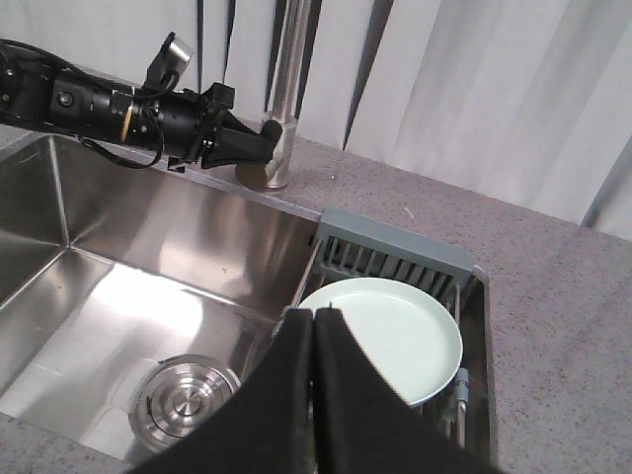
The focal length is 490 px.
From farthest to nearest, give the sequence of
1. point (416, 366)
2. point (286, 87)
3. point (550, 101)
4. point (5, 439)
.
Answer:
point (550, 101), point (286, 87), point (416, 366), point (5, 439)

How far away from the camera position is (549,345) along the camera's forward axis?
1.707ft

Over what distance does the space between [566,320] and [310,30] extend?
1.567ft

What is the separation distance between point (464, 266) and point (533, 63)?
10.50 inches

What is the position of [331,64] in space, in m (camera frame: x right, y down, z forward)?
(0.014, -0.220, 0.677)

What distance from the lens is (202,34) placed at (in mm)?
706

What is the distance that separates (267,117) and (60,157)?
11.55 inches

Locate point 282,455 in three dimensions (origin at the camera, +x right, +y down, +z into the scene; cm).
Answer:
(-0.5, 2.9, 6.1)

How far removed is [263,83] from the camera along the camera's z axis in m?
0.723

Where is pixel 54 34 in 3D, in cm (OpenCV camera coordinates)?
(-41.3, -29.6, 76.5)

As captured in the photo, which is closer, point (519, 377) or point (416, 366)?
point (519, 377)

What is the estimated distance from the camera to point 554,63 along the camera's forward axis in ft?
2.039

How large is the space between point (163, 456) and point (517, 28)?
2.139 feet

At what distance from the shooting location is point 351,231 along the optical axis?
1.964 feet

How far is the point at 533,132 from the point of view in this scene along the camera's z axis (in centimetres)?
67.1

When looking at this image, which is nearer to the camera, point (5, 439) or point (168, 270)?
point (5, 439)

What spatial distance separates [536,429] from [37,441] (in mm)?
397

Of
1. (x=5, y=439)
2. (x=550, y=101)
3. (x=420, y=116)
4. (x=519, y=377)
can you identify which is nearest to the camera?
(x=5, y=439)

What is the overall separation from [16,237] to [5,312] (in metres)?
0.099

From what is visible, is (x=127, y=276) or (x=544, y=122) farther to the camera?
(x=127, y=276)

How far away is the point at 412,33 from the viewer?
0.627 m

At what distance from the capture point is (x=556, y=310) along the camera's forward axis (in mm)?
565

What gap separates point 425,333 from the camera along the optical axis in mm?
551
